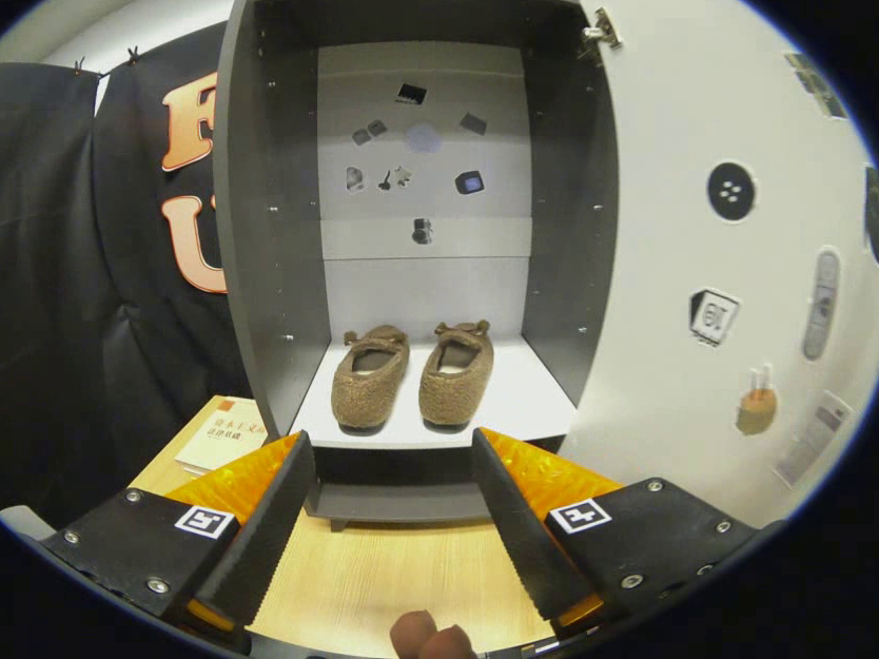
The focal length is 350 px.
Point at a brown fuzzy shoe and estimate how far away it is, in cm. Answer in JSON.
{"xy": [368, 375], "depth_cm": 33.1}
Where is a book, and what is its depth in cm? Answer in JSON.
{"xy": [232, 433], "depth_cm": 52.1}
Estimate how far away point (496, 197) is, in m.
0.508
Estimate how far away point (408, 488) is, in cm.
44.7
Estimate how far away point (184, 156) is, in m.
0.638
